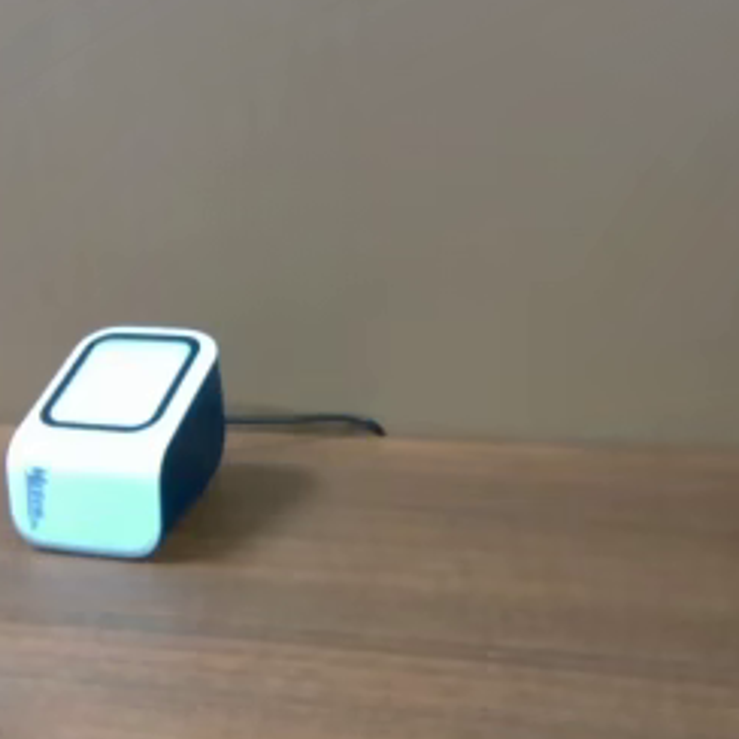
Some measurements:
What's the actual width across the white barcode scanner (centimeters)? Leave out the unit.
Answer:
11.2
